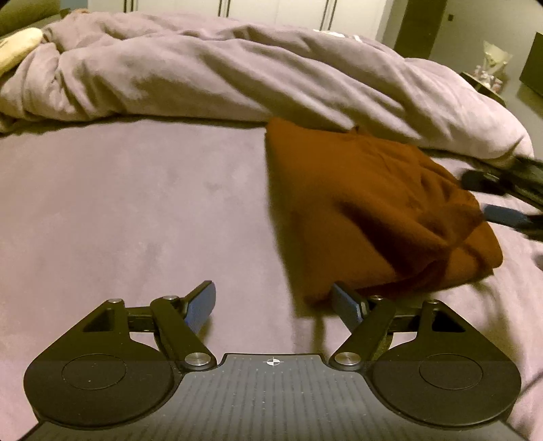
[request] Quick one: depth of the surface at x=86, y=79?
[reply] 29 cm
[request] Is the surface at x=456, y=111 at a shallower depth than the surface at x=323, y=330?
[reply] Nope
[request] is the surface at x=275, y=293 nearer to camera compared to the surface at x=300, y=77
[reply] Yep
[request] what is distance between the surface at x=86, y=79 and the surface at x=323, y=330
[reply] 49 cm
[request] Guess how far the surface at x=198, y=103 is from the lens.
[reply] 34 cm
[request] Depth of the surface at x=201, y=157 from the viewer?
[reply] 30 cm
